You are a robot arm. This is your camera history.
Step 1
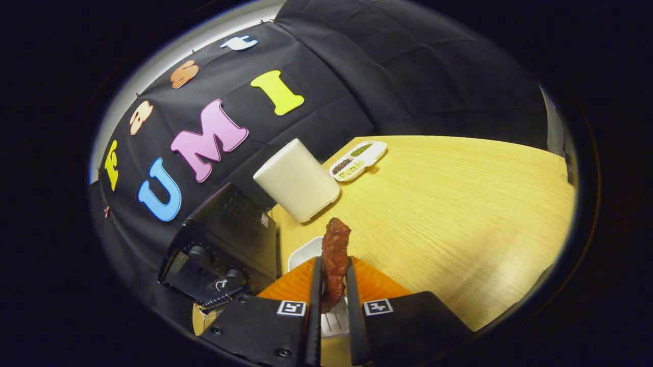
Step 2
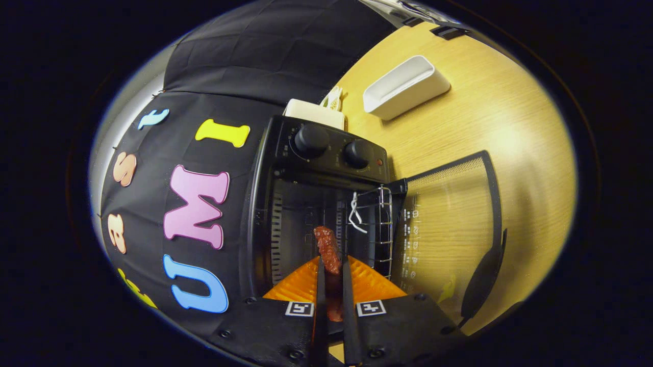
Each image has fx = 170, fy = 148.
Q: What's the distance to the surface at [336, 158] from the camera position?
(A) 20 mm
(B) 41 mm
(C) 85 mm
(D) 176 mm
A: D
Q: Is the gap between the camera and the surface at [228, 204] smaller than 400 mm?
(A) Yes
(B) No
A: B
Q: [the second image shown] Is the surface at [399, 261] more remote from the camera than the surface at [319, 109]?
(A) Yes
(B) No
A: B
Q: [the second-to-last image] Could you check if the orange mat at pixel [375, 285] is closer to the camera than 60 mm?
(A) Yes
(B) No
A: B
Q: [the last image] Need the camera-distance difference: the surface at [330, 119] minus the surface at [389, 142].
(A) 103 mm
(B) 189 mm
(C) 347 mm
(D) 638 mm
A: A
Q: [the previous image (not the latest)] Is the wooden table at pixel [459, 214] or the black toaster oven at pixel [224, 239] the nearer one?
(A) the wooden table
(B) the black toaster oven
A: A
